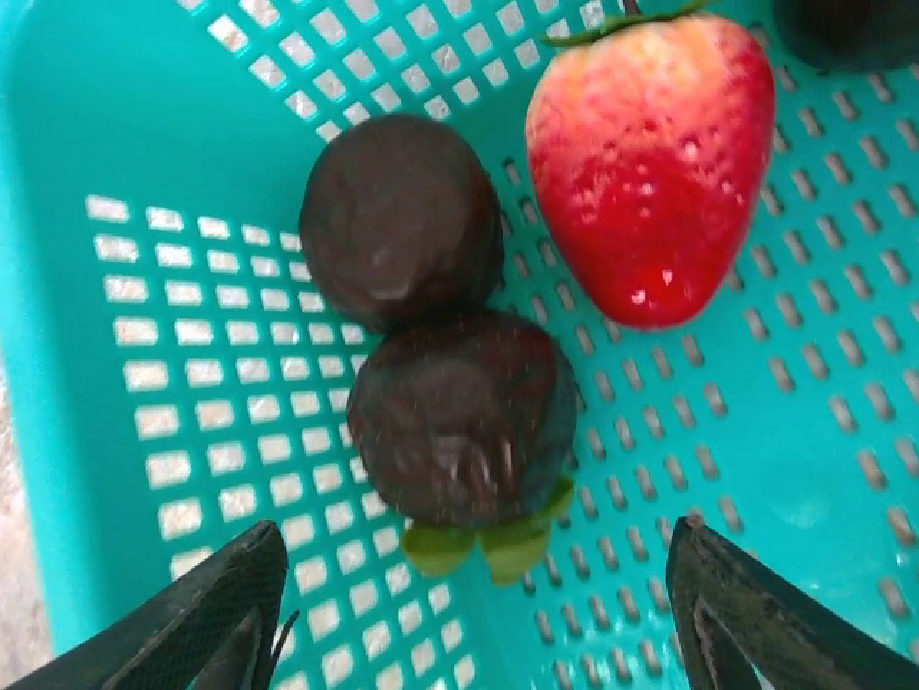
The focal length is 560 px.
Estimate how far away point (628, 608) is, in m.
0.160
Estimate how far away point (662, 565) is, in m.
0.158
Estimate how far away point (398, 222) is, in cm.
14.2
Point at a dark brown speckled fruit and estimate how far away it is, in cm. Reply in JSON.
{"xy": [464, 413], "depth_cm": 12.8}
